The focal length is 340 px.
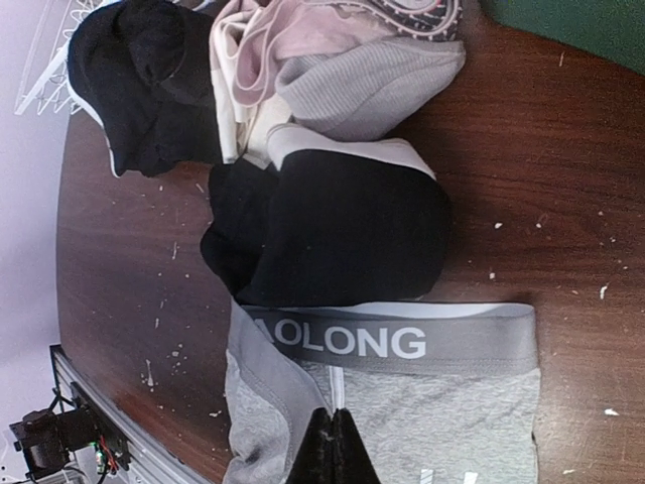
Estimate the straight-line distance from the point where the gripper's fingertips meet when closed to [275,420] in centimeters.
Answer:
14.7

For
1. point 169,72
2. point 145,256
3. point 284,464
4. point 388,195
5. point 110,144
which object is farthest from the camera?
point 145,256

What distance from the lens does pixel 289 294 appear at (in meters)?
0.15

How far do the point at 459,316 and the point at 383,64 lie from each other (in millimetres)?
131

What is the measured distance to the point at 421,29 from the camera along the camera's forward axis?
124 millimetres

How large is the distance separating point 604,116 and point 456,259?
4.48 inches

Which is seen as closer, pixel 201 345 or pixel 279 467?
pixel 279 467

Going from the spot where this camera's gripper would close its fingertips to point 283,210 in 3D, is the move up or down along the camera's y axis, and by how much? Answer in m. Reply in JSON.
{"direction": "up", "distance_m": 0.066}

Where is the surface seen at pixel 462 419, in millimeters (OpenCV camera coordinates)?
(75, 101, 163)

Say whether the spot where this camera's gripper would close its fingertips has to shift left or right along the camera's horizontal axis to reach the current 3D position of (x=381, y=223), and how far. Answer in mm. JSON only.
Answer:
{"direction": "right", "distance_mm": 21}

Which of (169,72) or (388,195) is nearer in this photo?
(388,195)

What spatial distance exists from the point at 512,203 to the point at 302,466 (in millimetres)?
152

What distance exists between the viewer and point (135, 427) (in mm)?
344

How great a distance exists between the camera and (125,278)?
0.33 metres

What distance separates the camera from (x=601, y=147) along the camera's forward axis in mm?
131

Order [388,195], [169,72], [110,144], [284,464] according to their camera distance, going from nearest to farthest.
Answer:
[388,195], [169,72], [284,464], [110,144]

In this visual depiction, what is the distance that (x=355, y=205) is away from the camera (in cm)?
13.6

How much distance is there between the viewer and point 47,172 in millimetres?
454

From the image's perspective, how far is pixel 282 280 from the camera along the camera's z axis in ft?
0.49

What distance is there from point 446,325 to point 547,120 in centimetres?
12.1

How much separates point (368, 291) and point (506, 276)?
0.238 feet

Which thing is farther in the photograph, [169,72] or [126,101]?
[126,101]

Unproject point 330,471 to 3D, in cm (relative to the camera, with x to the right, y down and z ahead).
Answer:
(0.1, 5.3, 6.7)

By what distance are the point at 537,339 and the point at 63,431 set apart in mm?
574

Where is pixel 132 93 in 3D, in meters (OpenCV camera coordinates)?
(-0.147, -0.111, 0.214)

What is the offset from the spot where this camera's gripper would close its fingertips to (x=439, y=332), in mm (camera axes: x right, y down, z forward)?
(58, -5, 80)

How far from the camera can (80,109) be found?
438 millimetres
